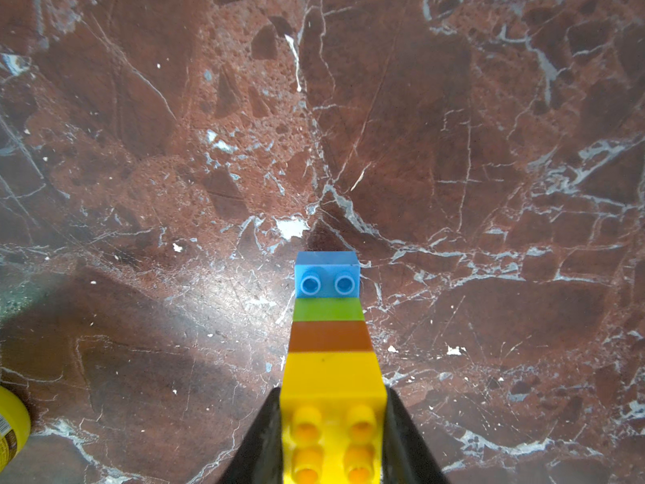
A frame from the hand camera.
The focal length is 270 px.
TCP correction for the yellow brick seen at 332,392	0.0 in to the left, then 0.6 in up
